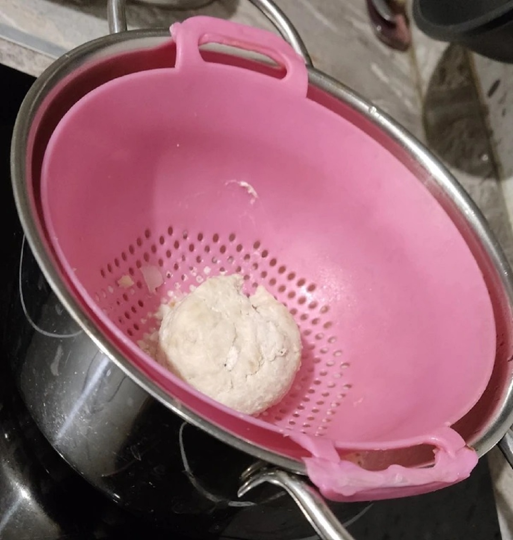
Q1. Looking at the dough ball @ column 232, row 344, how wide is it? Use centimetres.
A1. 7.0 centimetres, roughly.

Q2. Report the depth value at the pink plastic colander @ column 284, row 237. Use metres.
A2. That's 0.528 metres.

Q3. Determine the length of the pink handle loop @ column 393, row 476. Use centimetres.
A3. It's 6.7 centimetres long.

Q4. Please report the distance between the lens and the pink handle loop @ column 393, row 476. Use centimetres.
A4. Approximately 38.0 centimetres.

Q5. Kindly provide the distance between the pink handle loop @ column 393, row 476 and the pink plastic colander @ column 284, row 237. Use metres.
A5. Somewhere around 0.182 metres.

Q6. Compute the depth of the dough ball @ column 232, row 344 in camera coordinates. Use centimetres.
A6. The depth is 47.6 centimetres.

